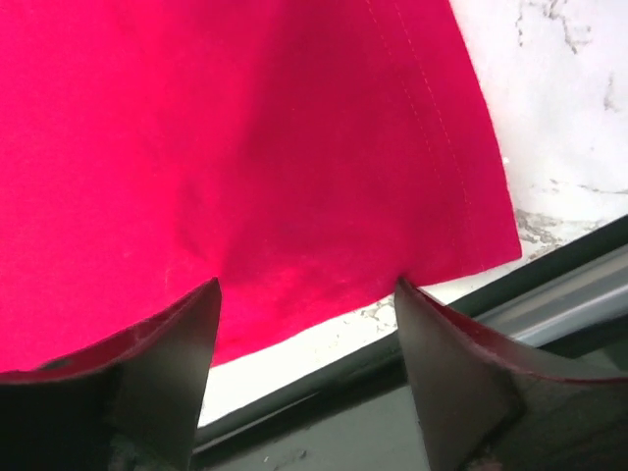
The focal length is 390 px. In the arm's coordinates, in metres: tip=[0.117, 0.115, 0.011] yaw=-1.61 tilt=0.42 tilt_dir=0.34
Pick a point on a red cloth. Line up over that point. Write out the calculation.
Red cloth: pixel (287, 149)
Going straight down, the gripper lands at: (309, 282)
Gap right in the picture ≈ -0.007 m
Gap up in the picture ≈ 0.054 m
Picture right, in the arm's axes = (cos(yaw), sin(yaw)) = (cos(-1.61), sin(-1.61)) = (-0.039, -0.999)
Picture up, in the arm's axes = (-sin(yaw), cos(yaw)) = (0.999, -0.039)
Move = gap right · picture right + gap up · picture up = -0.007 · (-0.039, -0.999) + 0.054 · (0.999, -0.039) = (0.054, 0.005) m
Goal = tip + move = (0.117, 0.115) + (0.054, 0.005) = (0.171, 0.120) m
Distance to move = √(0.054² + 0.005²) = 0.054 m
Lined up before the move (within 0.02 m)? 0.054 ≥ 0.02, so no
